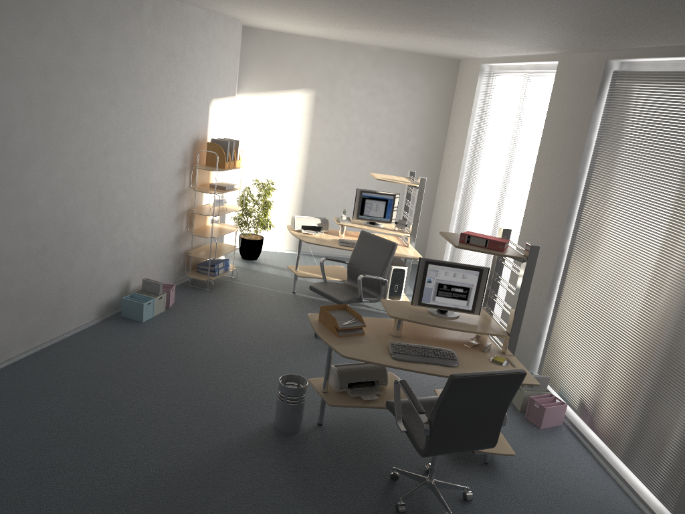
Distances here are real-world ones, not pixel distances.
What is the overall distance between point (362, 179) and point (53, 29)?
4.84 metres

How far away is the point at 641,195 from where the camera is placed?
4390mm

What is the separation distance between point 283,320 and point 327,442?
2.18 m

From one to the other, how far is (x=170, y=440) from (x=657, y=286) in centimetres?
352

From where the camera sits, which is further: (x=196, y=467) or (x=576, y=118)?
(x=576, y=118)

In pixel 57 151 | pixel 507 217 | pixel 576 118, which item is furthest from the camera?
pixel 507 217

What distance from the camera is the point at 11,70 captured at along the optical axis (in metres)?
4.14

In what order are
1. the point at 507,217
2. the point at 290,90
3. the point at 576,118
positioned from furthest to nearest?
the point at 290,90 → the point at 507,217 → the point at 576,118

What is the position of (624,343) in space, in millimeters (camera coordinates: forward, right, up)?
(4435, 2108, -648)

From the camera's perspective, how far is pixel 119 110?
5273mm

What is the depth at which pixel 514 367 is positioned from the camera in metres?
4.12

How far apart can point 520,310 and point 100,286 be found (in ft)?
12.4

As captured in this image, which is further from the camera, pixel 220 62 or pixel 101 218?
pixel 220 62

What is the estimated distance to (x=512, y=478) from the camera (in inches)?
162

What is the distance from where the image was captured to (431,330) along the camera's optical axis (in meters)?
4.56

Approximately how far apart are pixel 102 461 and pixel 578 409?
144 inches

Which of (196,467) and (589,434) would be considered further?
(589,434)

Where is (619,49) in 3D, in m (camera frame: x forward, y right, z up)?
(4.59, 2.14, 1.61)

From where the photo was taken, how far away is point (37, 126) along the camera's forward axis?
4448mm

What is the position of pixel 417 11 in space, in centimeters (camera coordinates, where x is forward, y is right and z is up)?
(411, 52, 170)

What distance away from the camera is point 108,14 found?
489cm

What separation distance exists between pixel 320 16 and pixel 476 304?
289 centimetres

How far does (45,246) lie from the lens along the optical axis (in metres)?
4.78
